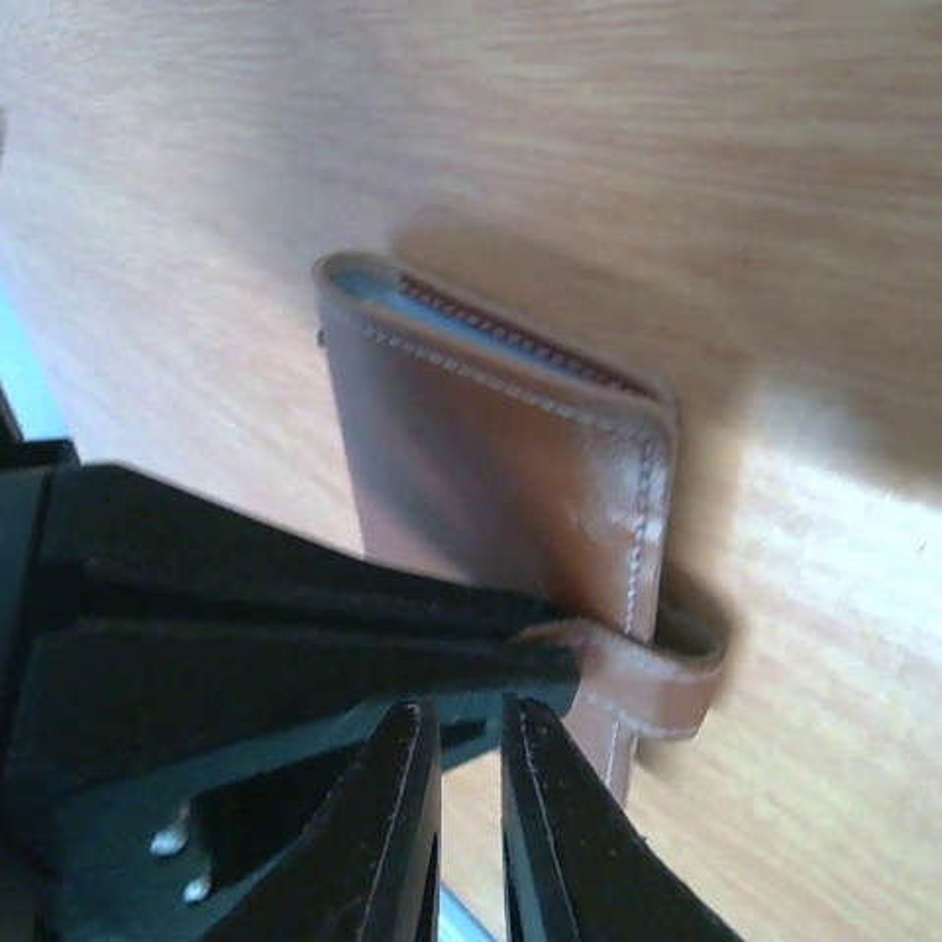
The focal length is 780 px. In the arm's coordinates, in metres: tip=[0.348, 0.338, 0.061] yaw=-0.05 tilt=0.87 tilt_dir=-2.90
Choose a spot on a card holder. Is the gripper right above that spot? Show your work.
Card holder: at (513, 456)
Going straight down, the gripper lands at: (656, 593)
Offset right in the image ≈ -0.027 m
Offset up in the image ≈ 0.014 m
Image right, in the arm's axes = (cos(yaw), sin(yaw)) = (cos(-0.05), sin(-0.05)) = (0.999, -0.050)
Image up, in the arm's axes = (-sin(yaw), cos(yaw)) = (0.050, 0.999)
Move = offset right × image right + offset up × image up = -0.027 × (0.999, -0.050) + 0.014 × (0.050, 0.999) = (-0.026, 0.015) m
Goal = tip + move = (0.348, 0.338) + (-0.026, 0.015) = (0.322, 0.353) m
Length of the move = √((-0.026)² + 0.015²) = 0.030 m
Lined up (within 0.02 m)? 0.030 ≥ 0.02, so no
